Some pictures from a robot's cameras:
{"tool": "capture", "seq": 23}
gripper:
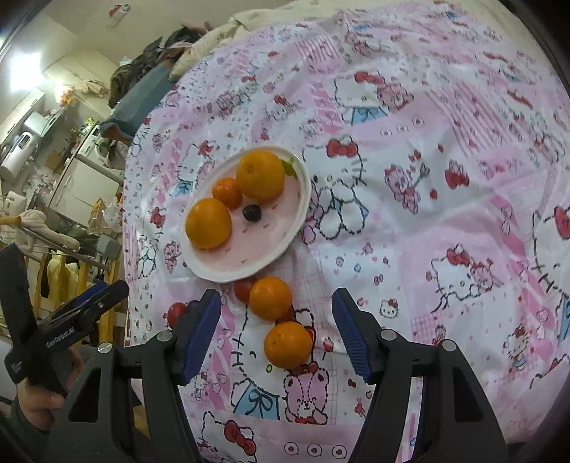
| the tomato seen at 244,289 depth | 22.2 cm. |
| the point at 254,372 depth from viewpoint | 19.4 cm. |
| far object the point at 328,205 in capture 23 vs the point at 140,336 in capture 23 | The point at 140,336 in capture 23. |
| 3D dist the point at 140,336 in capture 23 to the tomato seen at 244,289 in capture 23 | 22.2 cm. |
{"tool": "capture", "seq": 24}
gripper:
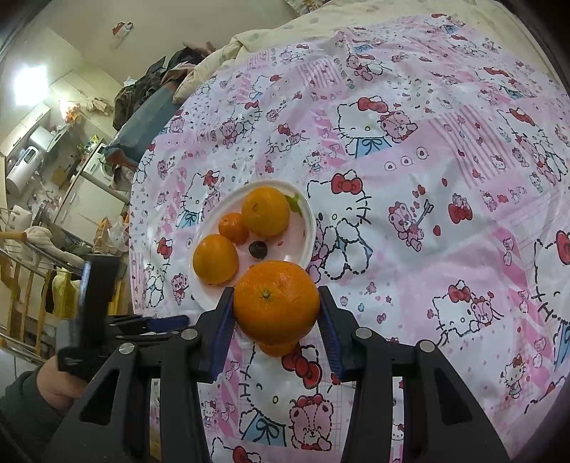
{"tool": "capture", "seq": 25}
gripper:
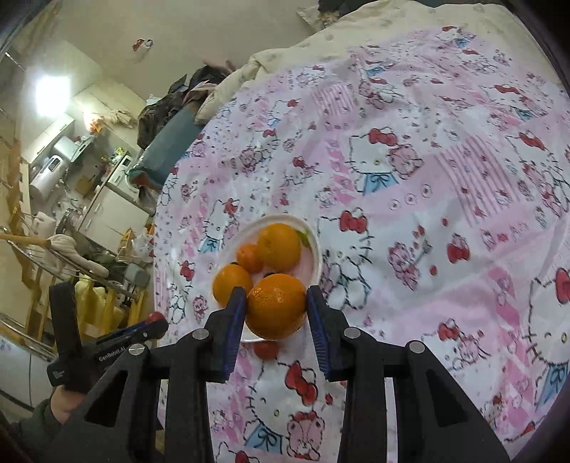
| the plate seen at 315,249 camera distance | 27.8 cm. |
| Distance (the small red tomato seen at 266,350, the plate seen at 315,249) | 14.2 cm. |
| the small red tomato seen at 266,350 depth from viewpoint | 24.3 cm. |
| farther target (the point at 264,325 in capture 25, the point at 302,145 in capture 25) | The point at 302,145 in capture 25. |
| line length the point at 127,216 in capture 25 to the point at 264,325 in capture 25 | 278.3 cm. |
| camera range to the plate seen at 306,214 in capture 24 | 25.5 cm. |
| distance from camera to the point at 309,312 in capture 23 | 20.0 cm. |
